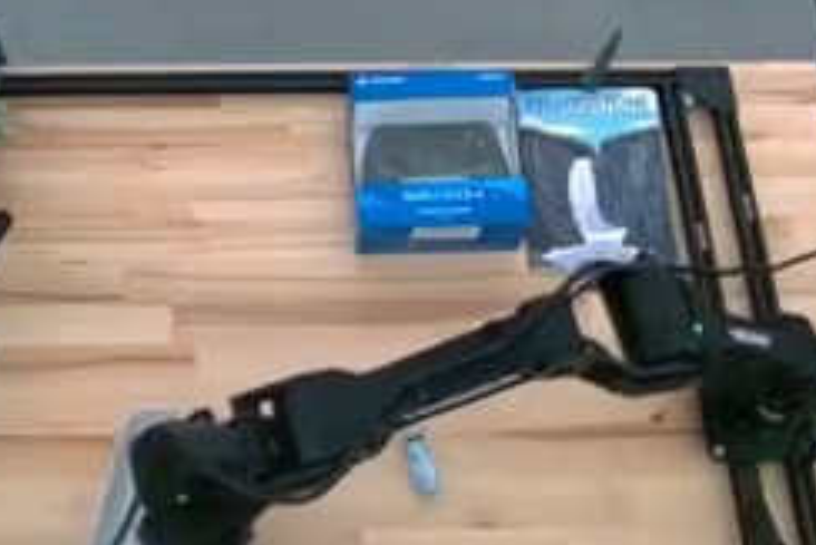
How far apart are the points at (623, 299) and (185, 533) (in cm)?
37.6
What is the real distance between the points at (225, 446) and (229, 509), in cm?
8.8
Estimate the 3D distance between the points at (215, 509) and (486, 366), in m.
0.263
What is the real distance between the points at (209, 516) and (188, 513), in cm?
1.6
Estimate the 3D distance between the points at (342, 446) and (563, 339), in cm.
17.1
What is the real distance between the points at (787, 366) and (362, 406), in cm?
37.5
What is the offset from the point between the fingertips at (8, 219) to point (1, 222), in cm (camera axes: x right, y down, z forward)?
-0.3, 0.3, -1.0
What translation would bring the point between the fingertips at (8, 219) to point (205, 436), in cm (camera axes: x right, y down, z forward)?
18.3, 16.1, -16.2
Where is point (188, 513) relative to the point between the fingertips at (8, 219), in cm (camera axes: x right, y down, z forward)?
16.6, 23.4, -9.2
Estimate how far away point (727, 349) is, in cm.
78.3
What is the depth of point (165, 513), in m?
0.838
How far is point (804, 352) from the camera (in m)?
0.895
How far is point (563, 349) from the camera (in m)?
0.699
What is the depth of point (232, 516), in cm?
83.9
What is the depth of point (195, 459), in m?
0.766
